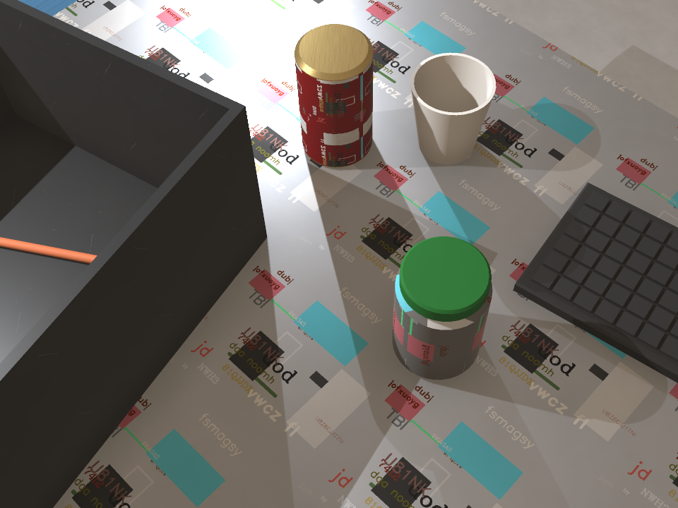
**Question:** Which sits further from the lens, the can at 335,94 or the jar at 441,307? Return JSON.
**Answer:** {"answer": "can"}

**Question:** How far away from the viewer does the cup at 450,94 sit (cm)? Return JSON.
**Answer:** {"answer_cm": 82.0}

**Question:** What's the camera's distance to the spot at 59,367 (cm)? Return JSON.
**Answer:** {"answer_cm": 57.7}

